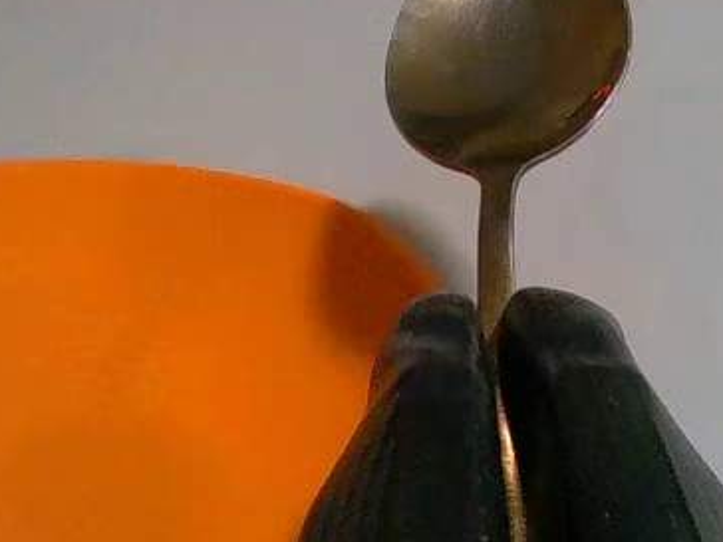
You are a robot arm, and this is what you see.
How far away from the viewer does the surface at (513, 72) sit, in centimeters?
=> Approximately 12.3 cm.
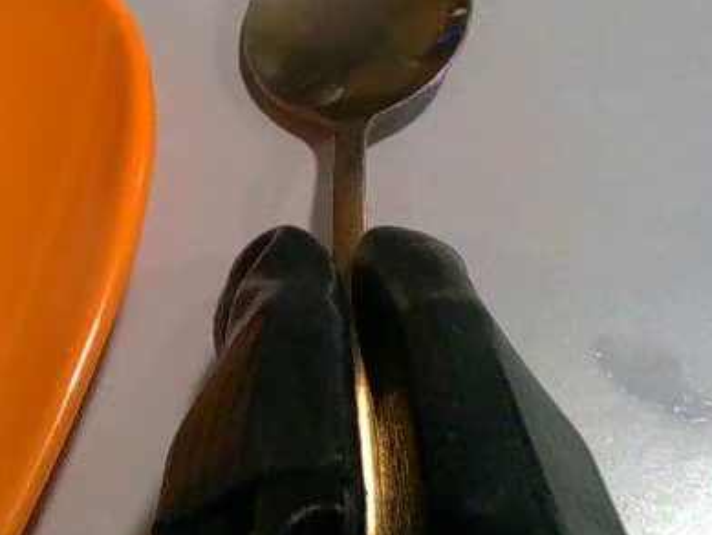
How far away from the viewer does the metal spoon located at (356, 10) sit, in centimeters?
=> Approximately 12.3 cm.
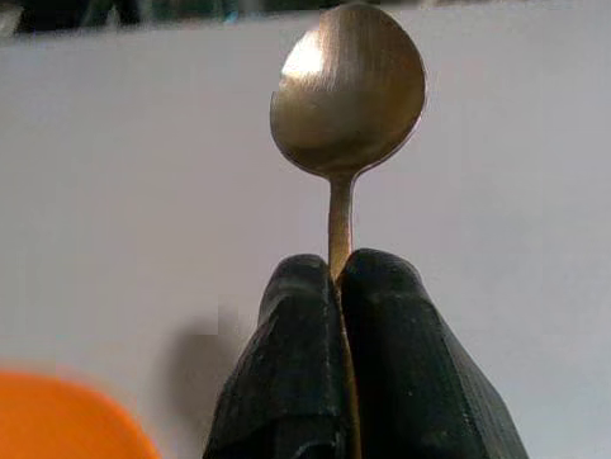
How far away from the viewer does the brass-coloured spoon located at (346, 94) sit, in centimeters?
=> Approximately 12.8 cm.
